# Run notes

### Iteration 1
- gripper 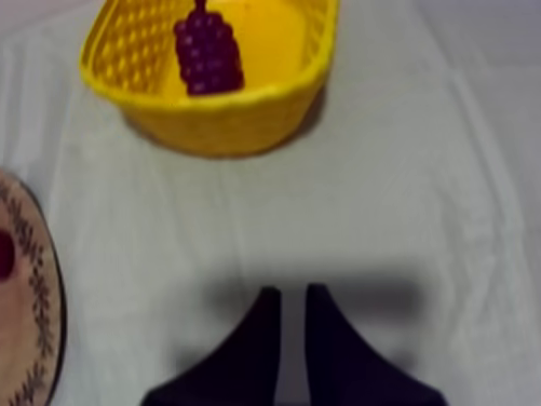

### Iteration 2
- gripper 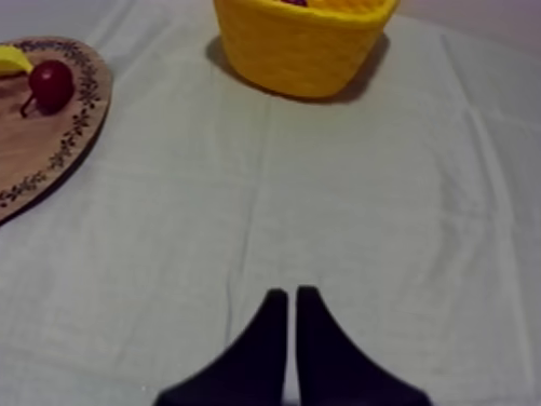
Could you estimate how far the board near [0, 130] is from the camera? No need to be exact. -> ~0.36 m
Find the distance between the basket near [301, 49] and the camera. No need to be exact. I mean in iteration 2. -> ~0.36 m
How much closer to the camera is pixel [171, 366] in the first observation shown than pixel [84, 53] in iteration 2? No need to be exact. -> 0.13 m
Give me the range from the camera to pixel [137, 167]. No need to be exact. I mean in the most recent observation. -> ~0.34 m
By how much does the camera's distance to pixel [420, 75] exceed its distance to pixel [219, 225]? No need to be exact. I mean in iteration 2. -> ~0.16 m
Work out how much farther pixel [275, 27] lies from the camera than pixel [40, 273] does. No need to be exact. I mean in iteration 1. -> ~0.08 m
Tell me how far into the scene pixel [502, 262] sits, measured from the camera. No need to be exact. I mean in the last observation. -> ~0.31 m
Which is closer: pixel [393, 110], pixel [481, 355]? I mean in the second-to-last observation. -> pixel [481, 355]
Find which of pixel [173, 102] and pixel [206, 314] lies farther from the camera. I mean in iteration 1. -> pixel [206, 314]
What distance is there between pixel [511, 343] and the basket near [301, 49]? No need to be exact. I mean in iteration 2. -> ~0.30 m
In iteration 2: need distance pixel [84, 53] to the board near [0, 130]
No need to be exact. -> ~0.13 m
